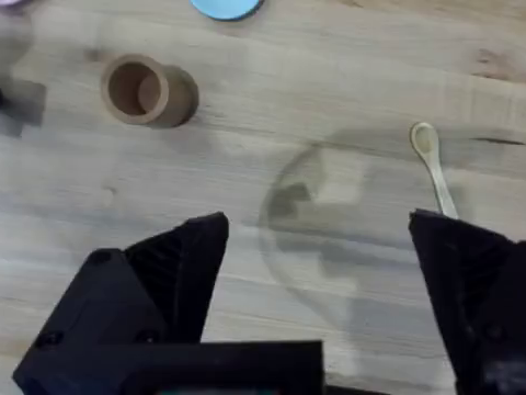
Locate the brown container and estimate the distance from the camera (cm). (x=140, y=90), 39.4 cm
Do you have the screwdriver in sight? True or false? false
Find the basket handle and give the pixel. not in this picture
